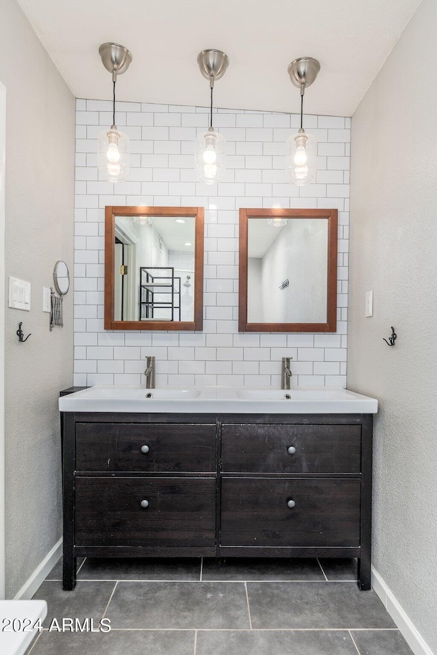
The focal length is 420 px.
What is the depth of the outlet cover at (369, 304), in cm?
213.9
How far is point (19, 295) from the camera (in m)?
1.77
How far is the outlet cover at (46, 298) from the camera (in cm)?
206.1
